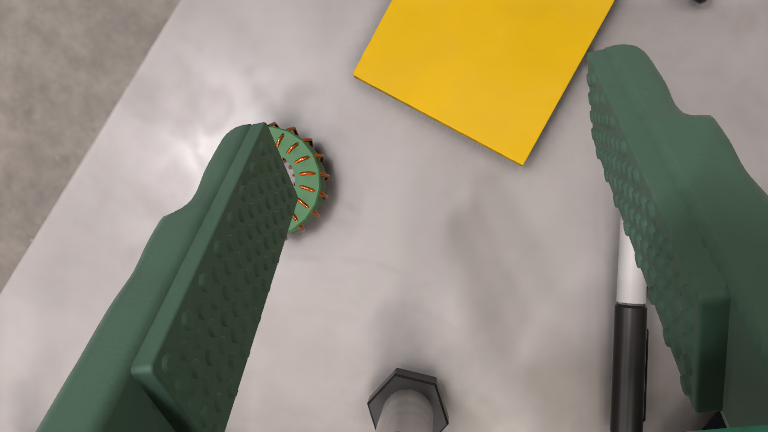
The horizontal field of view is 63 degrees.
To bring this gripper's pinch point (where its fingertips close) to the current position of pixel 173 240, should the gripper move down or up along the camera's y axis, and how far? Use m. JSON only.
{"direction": "down", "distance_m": 0.027}

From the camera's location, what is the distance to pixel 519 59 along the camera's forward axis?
0.27 meters

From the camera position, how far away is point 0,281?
2.519ft

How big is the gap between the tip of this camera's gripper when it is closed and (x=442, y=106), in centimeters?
13.0

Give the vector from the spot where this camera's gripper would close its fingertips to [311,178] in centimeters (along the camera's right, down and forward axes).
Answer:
(-4.1, 0.6, 12.4)

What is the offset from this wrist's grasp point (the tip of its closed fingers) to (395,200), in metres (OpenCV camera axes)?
(-0.005, 0.015, 0.136)

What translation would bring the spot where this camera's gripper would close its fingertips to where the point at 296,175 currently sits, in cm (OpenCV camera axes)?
(-4.8, 0.5, 12.4)

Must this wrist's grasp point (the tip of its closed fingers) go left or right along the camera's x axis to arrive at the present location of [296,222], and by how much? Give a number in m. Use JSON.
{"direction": "left", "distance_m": 0.048}

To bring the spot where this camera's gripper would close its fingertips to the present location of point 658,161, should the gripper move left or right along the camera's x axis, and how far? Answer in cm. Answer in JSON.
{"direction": "right", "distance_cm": 3.0}

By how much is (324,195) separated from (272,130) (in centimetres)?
3.6

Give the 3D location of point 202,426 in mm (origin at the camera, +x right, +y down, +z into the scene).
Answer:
(-27, 32, 95)

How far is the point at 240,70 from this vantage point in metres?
0.29

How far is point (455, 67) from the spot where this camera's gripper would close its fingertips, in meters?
0.13

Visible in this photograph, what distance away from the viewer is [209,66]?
0.943 ft

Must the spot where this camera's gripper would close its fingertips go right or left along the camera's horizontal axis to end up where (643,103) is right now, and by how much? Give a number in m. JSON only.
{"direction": "right", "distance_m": 0.033}

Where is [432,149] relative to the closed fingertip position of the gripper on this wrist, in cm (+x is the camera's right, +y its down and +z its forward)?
(1.1, -0.7, 13.4)

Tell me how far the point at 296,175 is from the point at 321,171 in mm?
11

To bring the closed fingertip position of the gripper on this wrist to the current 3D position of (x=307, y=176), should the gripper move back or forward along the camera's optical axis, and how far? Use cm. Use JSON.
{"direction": "forward", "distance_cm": 12.4}

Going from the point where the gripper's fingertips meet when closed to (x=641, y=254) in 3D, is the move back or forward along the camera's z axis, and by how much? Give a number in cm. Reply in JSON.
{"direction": "back", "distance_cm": 4.2}

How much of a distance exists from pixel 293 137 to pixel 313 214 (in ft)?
0.11
